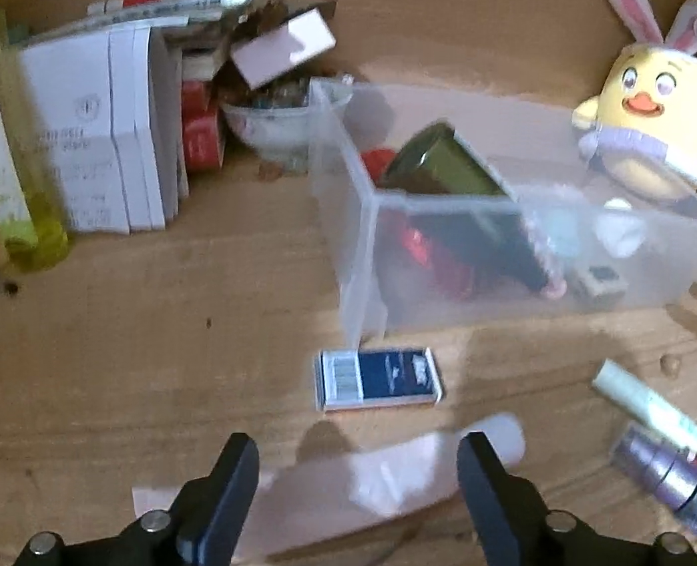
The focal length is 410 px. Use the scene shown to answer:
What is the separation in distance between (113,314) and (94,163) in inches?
3.83

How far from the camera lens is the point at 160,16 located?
18.7cm

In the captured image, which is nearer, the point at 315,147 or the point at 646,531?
the point at 646,531

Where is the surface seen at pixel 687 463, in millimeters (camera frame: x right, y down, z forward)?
(148, 72, 119)

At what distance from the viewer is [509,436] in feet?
0.44

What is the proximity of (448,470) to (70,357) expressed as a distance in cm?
18.5

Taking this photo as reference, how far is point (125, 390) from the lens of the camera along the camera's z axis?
0.16 m

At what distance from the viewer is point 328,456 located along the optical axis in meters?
0.15

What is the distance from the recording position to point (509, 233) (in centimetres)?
15.7

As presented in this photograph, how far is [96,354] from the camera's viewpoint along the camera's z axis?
6.83 inches

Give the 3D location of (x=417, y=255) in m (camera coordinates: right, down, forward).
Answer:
(0.026, -0.011, 0.156)

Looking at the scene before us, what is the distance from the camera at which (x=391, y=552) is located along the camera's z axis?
0.12 metres

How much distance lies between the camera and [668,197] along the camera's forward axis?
239 mm

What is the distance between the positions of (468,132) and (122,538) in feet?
1.03

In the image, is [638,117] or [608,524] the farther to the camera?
[638,117]

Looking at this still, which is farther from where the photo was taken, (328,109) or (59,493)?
(328,109)

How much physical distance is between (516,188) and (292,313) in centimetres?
23.0
